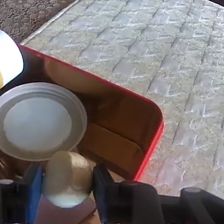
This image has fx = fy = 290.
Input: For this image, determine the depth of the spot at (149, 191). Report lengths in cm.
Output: 9.2 cm.
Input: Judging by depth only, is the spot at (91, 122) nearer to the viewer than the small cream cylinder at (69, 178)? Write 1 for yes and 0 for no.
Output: 0
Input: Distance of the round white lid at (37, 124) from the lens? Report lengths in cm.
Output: 21.3 cm.
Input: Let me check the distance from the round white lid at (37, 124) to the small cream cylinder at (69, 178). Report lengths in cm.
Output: 9.7 cm.
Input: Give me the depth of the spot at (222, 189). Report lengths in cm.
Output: 23.0 cm.
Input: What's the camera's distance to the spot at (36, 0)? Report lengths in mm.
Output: 404 mm.
